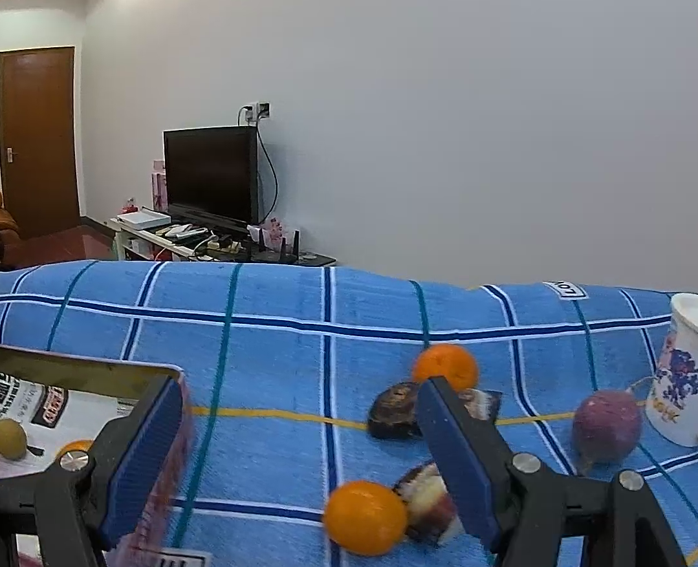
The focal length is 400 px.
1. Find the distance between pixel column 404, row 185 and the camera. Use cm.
It's roughly 137.4 centimeters from the lens.
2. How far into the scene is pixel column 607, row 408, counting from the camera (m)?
It's about 0.206 meters away.
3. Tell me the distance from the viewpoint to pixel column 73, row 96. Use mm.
I'd estimate 3138 millimeters.
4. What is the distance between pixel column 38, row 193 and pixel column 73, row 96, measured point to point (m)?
1.125 meters
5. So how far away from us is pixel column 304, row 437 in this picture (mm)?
Looks like 237 millimeters.
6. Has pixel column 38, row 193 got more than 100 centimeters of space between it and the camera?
yes
